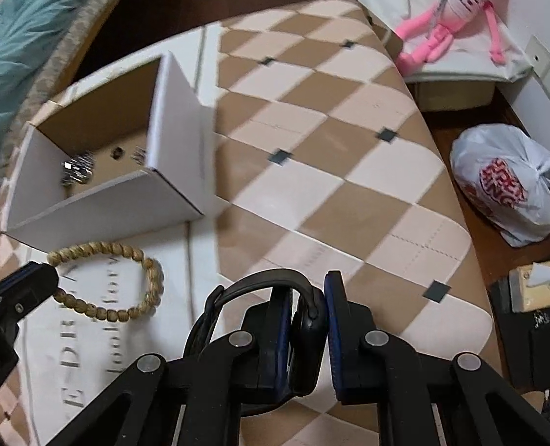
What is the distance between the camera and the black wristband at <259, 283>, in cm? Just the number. 11.3
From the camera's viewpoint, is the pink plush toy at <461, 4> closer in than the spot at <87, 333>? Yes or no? no
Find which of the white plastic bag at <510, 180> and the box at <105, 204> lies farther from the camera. white plastic bag
